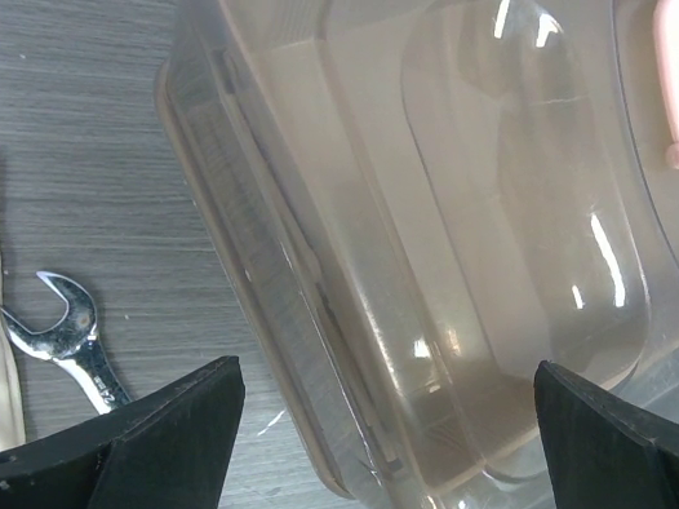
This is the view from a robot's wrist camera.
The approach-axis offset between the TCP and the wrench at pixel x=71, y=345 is 9 centimetres.
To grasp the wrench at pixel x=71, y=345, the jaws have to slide left.
